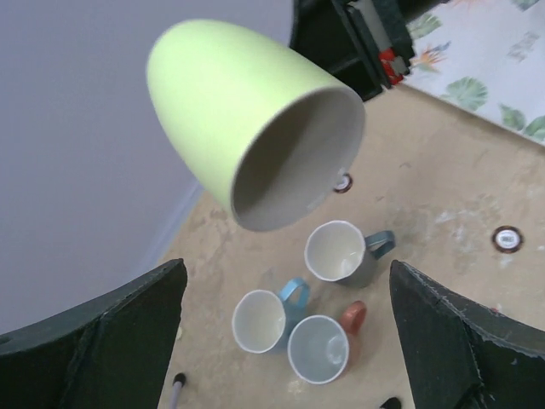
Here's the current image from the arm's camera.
- Depth check: which is nearer the camera, the light blue mug or the tray?
- That would be the light blue mug.
- Can the hand, opened 30cm, get around the light blue mug? Write 1 for yes and 0 for no.
- 1
